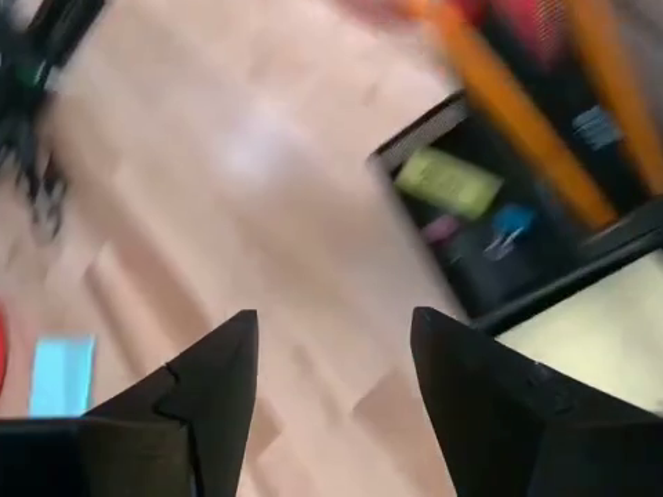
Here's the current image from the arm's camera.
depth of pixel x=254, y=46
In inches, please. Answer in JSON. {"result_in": 13.6}
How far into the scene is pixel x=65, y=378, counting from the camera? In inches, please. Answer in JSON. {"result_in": 14.5}
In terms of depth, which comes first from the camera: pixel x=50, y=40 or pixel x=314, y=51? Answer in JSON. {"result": "pixel x=314, y=51"}
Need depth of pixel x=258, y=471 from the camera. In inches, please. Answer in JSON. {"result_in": 11.0}
